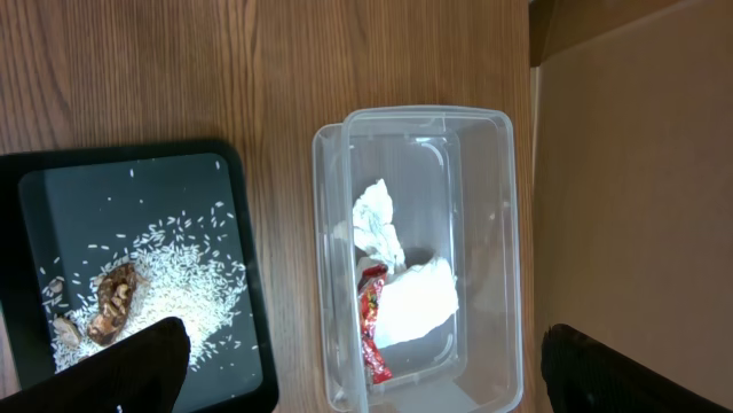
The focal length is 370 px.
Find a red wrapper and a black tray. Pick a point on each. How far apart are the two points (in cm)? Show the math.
Red wrapper: at (375, 274), depth ≈ 37.9 cm
Black tray: at (181, 165), depth ≈ 35.2 cm
Difference across the image ≈ 21.4 cm
Depth difference = 37.9 − 35.2 = 2.7 cm
Total distance = √(difference across the image² + depth difference²) = √(21.4² + 2.7²) = 21.6 cm
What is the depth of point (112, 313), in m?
0.318
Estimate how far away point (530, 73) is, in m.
0.547
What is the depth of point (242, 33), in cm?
37.4
